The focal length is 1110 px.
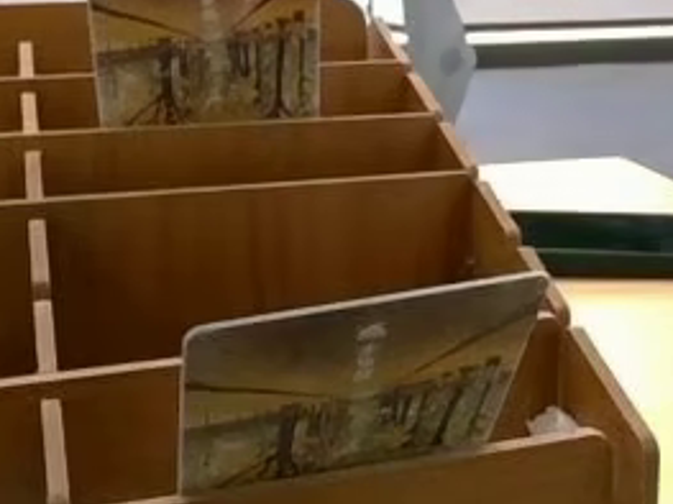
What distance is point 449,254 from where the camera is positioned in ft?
0.87

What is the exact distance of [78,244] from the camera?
0.24 metres

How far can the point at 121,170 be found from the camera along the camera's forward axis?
256 millimetres

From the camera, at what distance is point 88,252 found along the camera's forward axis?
24.2 cm
